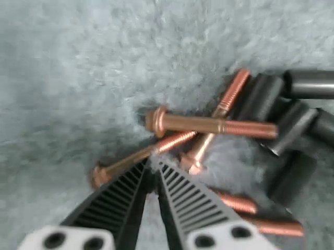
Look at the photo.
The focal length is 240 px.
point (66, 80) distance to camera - 0.172 meters
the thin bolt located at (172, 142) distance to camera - 0.152 meters
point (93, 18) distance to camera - 0.175 meters
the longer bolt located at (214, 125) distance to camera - 0.143 meters
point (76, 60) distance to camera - 0.173 meters
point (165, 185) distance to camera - 0.104 meters
